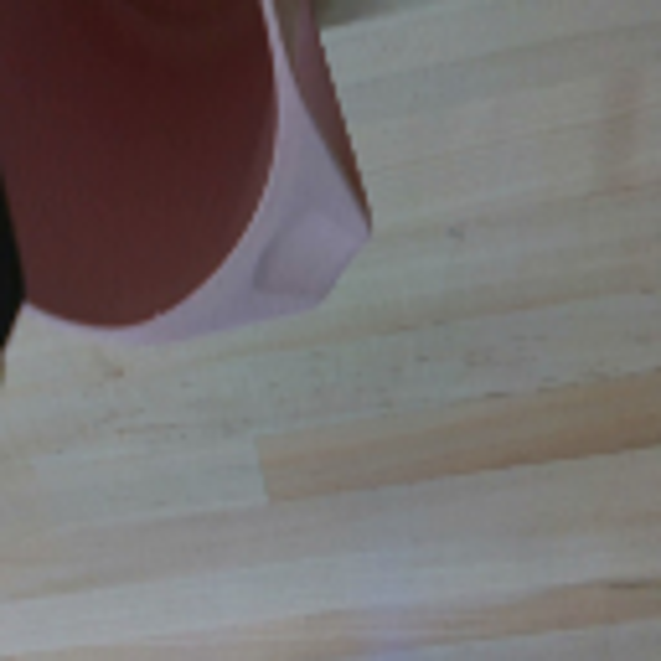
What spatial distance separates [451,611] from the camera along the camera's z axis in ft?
1.21

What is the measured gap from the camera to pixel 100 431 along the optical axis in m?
0.30

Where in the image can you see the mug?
(286, 245)

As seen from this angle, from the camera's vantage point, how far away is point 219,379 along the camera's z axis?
28.7 centimetres

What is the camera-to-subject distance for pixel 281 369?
284 millimetres

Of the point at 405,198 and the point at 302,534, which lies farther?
the point at 302,534

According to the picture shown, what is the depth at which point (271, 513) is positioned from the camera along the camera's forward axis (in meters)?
0.33

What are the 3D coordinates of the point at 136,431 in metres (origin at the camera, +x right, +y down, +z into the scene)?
(-0.092, 0.036, 0.303)

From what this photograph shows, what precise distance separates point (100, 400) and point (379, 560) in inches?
6.23

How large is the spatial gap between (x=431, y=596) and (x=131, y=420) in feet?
0.59

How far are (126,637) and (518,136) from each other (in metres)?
0.31

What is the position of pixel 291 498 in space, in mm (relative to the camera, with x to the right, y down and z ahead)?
(-20, 65, 324)

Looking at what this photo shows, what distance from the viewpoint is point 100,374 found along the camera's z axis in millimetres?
287

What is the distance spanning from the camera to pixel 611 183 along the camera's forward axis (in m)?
0.24

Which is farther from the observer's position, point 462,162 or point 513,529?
point 513,529

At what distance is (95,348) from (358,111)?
14.1 centimetres

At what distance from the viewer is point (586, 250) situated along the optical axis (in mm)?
251
